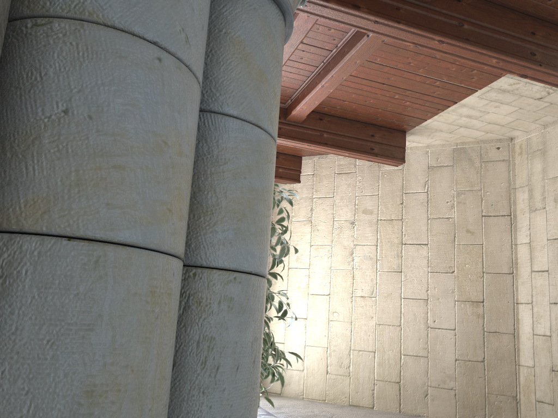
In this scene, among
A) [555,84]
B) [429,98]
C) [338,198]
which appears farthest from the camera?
[338,198]

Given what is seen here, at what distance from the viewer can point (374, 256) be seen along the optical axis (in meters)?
6.25

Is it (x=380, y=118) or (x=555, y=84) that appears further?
(x=380, y=118)

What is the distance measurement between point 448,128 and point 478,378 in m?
2.90

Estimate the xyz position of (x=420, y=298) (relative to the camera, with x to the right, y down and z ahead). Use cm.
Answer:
(174, 82, 590)

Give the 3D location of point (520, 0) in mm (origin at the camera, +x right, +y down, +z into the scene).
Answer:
(1716, -1639, 3427)

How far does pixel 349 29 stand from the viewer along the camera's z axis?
3892mm

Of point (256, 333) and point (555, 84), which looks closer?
point (256, 333)

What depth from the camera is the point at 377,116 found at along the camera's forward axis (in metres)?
5.46

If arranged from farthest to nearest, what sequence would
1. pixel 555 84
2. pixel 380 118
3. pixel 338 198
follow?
pixel 338 198, pixel 380 118, pixel 555 84

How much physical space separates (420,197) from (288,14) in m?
5.59

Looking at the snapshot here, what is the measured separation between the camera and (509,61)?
349 cm

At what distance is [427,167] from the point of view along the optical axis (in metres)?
6.18

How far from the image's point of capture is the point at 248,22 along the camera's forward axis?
765mm

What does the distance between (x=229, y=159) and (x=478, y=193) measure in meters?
5.72

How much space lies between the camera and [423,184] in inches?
243

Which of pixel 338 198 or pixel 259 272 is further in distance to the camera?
pixel 338 198

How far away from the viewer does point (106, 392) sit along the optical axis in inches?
18.7

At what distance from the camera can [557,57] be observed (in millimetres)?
3618

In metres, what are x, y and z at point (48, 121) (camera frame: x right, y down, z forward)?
(-0.23, -0.11, 0.49)

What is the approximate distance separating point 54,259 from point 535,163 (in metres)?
5.96

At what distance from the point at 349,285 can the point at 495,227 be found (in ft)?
6.24

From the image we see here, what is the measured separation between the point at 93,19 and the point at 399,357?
5.88 metres
